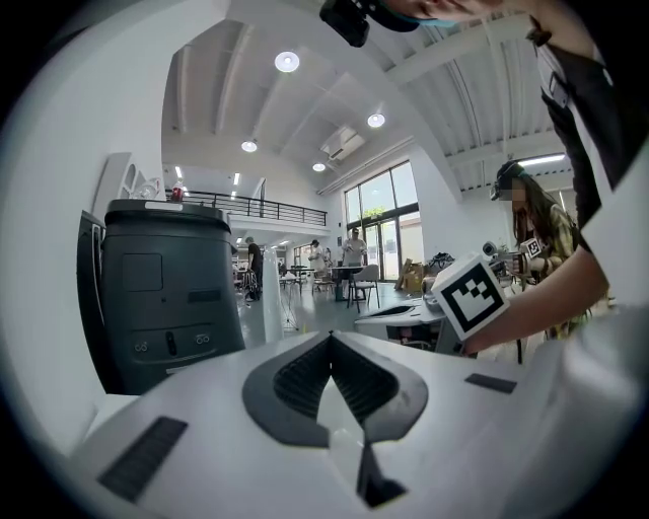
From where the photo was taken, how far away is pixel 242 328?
1.787 m

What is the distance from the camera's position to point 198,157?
3.567 metres

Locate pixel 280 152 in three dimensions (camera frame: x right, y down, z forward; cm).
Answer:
(-177.1, -394.8, 495.9)

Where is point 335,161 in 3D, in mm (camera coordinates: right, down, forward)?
(306, -3891, 5613)

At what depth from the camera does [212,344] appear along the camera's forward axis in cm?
45.3

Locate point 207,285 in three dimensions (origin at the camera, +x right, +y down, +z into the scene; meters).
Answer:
(-0.443, 0.103, 0.476)

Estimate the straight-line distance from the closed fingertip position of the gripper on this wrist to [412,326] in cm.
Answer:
10.6

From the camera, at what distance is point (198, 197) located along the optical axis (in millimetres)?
4003

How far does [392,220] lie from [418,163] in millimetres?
2003

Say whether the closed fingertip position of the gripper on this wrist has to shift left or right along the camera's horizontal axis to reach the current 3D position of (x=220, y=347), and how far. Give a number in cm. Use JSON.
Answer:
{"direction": "left", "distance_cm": 42.6}

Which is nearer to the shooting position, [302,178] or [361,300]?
[361,300]

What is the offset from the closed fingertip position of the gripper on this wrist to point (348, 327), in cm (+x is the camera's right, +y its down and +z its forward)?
(25.2, 83.3, 169.9)

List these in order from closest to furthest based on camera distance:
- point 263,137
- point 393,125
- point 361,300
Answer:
point 361,300, point 393,125, point 263,137

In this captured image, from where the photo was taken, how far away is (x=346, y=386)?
83 millimetres

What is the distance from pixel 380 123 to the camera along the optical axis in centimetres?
332.5

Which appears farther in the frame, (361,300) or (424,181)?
(424,181)

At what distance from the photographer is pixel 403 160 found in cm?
426.5

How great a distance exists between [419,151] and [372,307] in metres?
4.691

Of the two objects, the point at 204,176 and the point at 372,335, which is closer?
the point at 372,335

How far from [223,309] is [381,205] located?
5.671 m

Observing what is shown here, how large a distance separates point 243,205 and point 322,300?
4.379m

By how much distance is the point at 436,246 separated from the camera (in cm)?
368.1

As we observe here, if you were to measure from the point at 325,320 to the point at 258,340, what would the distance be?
94.5 centimetres

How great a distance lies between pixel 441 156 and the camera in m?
1.873

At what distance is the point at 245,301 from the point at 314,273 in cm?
183.6

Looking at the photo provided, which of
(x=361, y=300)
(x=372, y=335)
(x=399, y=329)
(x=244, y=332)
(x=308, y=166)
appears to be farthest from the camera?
(x=308, y=166)

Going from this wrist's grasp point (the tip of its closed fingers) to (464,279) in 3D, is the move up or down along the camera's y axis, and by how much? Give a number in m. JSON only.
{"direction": "up", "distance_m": 0.032}
